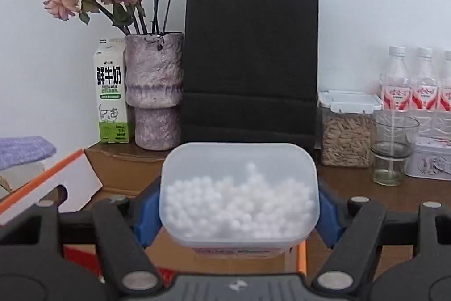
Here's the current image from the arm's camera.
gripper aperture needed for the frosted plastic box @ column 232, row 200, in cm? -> roughly 5.5 cm
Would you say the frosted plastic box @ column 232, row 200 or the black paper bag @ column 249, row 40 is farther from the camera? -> the black paper bag
